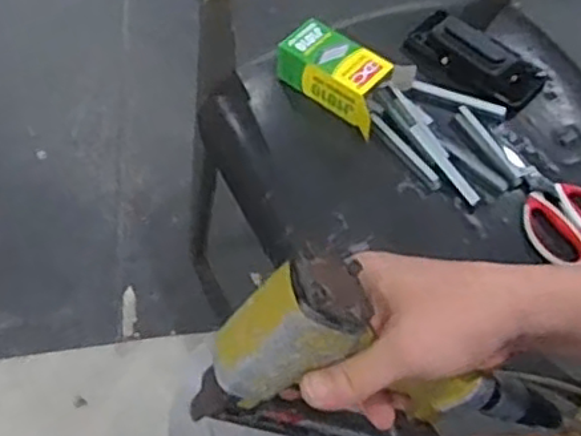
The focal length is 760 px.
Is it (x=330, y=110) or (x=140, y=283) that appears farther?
(x=140, y=283)

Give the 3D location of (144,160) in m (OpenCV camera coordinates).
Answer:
(-0.277, -0.109, 1.424)

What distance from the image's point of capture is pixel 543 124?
0.88 meters

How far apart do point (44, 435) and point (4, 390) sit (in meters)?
0.10

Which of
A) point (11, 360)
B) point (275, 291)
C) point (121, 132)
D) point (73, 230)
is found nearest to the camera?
point (275, 291)

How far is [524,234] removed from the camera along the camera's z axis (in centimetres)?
79.7

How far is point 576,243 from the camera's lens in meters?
0.79

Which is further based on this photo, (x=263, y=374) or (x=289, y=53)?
(x=289, y=53)

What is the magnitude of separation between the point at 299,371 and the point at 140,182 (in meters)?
1.03

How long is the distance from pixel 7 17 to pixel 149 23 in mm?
314

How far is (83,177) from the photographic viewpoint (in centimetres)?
139.0

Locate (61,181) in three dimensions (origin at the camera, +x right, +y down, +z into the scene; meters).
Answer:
(-0.422, -0.068, 1.383)

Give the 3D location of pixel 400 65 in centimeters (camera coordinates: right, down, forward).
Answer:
(12.8, -17.7, 89.2)

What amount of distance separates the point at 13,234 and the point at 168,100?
41.6cm

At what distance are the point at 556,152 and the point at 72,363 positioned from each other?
0.77 metres

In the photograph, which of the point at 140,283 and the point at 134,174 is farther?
the point at 134,174

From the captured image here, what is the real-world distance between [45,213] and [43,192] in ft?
0.17

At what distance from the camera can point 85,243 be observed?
1297 mm

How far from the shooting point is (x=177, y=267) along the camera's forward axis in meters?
1.29

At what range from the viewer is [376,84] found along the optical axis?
84.0 cm

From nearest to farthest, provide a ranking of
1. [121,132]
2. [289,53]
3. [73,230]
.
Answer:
1. [289,53]
2. [73,230]
3. [121,132]

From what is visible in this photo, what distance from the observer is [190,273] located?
1.29m

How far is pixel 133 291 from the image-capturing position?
49.46 inches
